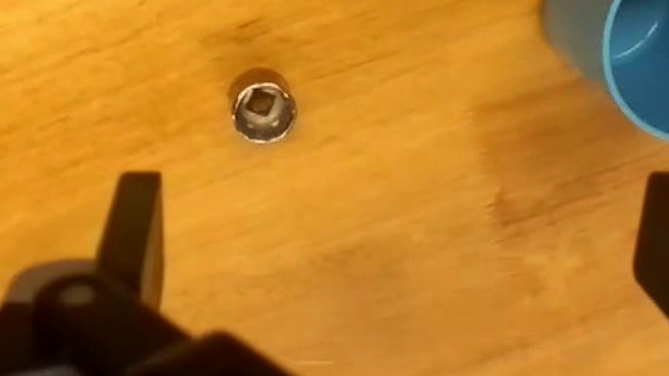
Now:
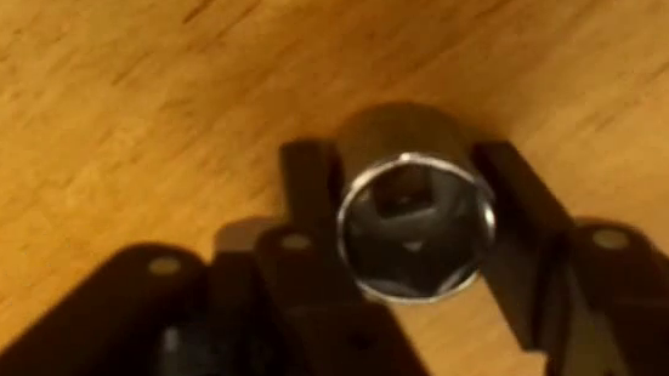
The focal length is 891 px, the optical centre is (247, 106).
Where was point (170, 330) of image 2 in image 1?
on the gripper
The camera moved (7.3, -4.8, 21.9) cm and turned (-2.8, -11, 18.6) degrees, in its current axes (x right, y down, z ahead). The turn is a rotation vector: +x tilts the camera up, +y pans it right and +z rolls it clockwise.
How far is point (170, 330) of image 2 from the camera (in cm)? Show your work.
In image 1: it moves with the camera, so can't triangulate
Depth ~ 11.0 cm
